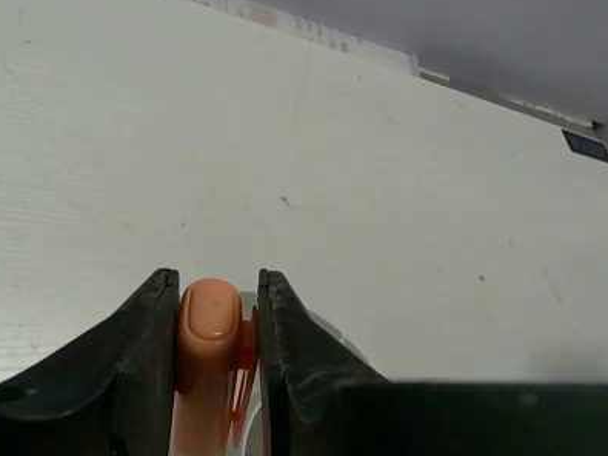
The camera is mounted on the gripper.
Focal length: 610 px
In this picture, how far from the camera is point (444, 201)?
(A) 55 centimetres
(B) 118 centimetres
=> (A)
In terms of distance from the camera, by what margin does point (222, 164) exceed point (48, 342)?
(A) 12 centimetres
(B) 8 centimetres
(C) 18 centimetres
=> (A)
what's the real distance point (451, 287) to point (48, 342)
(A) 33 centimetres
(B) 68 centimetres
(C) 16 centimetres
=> (A)
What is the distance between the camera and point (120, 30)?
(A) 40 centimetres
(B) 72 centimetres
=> (A)
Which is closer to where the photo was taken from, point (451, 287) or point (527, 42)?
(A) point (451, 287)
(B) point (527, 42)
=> (A)
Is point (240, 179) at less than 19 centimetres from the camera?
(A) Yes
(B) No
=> (B)
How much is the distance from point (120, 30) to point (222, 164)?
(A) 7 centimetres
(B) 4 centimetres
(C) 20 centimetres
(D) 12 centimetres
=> (D)
